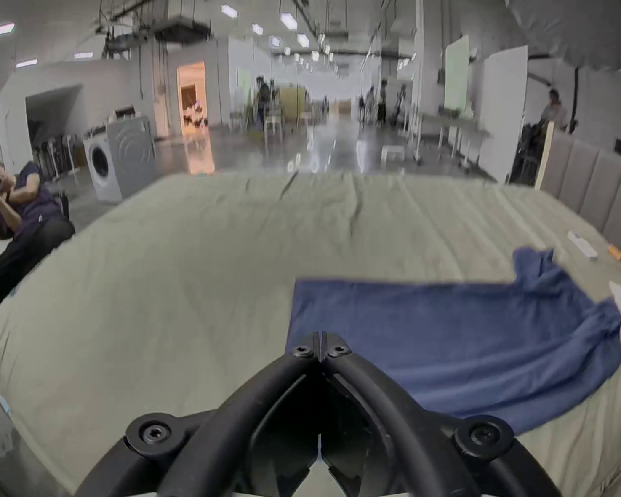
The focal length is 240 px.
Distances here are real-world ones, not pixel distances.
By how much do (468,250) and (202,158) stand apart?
4108 millimetres

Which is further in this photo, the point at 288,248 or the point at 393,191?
the point at 393,191

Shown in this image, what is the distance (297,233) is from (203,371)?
0.362m

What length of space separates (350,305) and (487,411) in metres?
0.256

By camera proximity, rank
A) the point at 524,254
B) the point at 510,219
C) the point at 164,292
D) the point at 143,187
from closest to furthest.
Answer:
the point at 164,292 < the point at 524,254 < the point at 510,219 < the point at 143,187

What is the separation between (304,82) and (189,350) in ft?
25.081

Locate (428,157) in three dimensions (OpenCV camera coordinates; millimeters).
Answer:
(1877, -1424, 3327)

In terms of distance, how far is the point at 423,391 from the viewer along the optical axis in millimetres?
240

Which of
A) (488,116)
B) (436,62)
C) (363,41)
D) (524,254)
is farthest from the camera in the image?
(363,41)

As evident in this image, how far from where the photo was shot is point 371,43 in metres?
5.241

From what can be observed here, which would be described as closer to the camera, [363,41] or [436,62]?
[436,62]

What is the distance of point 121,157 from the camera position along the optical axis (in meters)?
1.732

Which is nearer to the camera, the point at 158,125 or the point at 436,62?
the point at 436,62

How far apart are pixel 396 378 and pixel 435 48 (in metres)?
6.484

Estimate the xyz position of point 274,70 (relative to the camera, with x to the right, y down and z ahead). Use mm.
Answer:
(-1152, -5399, 5913)

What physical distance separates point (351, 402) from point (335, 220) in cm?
54.9

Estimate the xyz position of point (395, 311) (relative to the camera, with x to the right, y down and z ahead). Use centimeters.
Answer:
(13.2, 10.0, 35.1)

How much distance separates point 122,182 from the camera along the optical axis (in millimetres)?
1821

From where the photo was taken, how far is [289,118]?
6.082m

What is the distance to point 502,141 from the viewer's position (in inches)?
83.26

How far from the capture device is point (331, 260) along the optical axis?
1.525ft

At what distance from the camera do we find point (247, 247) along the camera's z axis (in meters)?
0.508

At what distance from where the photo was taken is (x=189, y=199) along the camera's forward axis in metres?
0.753
